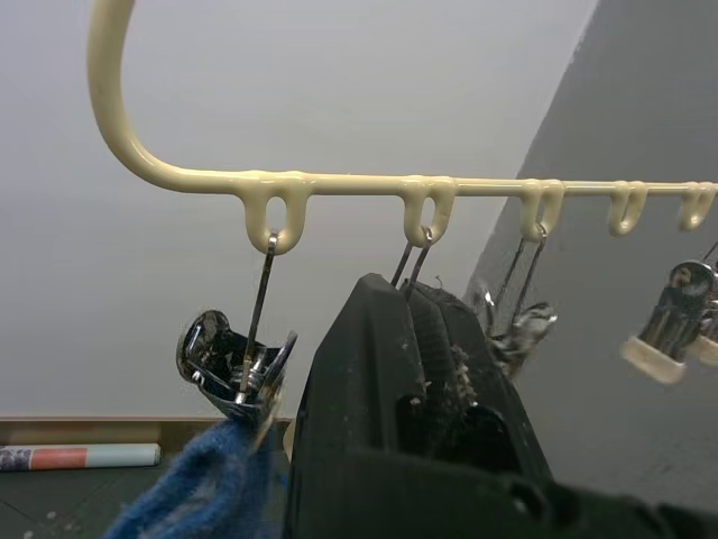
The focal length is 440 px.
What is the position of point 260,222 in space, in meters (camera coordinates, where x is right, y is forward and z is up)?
(-0.027, 0.127, 0.013)

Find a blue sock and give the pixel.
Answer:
(196, 499)

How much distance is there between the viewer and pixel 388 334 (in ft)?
0.238

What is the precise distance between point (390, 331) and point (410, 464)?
24mm

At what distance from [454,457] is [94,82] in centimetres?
11.7

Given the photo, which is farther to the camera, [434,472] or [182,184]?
[182,184]

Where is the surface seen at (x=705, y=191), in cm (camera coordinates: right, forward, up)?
(12.7, 15.8, 2.8)

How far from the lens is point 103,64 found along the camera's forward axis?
104 mm

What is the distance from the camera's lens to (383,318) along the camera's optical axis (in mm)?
76

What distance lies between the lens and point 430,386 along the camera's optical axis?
70 millimetres

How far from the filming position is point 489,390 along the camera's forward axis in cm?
6.8

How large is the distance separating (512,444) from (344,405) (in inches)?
0.97

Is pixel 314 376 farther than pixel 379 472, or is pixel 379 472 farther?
pixel 314 376

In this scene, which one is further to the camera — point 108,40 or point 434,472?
point 108,40

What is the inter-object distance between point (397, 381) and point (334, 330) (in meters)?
0.019

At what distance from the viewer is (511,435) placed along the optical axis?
63 millimetres

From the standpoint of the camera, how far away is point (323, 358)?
7.7cm

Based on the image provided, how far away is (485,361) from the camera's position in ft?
0.240
